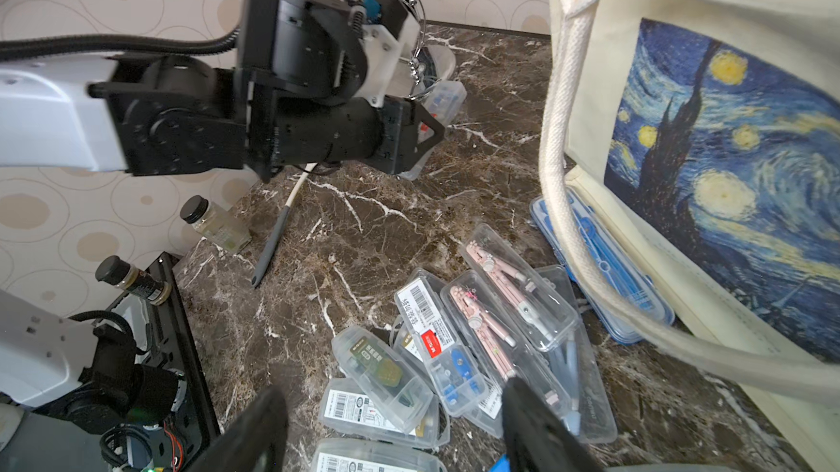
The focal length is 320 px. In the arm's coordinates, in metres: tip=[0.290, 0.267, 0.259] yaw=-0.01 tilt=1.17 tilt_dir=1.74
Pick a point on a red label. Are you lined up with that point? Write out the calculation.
Red label: pixel (431, 340)
Where the gripper would land if it went straight down: (507, 456)
Error right in the picture ≈ -0.049 m
Error up in the picture ≈ 0.085 m
Picture right, in the arm's axes = (cos(yaw), sin(yaw)) = (cos(-0.01), sin(-0.01)) = (1.000, -0.010)
Picture up, in the arm's axes = (-sin(yaw), cos(yaw)) = (0.010, 1.000)
Move = error right × picture right + error up × picture up = -0.049 × (1.000, -0.010) + 0.085 × (0.010, 1.000) = (-0.048, 0.085) m
New position = tip + move = (0.290, 0.267) + (-0.048, 0.085) = (0.242, 0.352) m
Length of the move = √((-0.048)² + 0.085²) = 0.098 m
Lined up (within 0.02 m)? 0.098 ≥ 0.02, so no
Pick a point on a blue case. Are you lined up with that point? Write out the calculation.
Blue case: pixel (634, 285)
Where the gripper would land if it went straight down: (507, 456)
Error right in the picture ≈ 0.135 m
Error up in the picture ≈ 0.111 m
Picture right, in the arm's axes = (cos(yaw), sin(yaw)) = (cos(-0.01), sin(-0.01)) = (1.000, -0.010)
Picture up, in the arm's axes = (-sin(yaw), cos(yaw)) = (0.010, 1.000)
Move = error right × picture right + error up × picture up = 0.135 × (1.000, -0.010) + 0.111 × (0.010, 1.000) = (0.136, 0.110) m
New position = tip + move = (0.290, 0.267) + (0.136, 0.110) = (0.426, 0.377) m
Length of the move = √(0.136² + 0.110²) = 0.175 m
Lined up (within 0.02 m)? 0.175 ≥ 0.02, so no
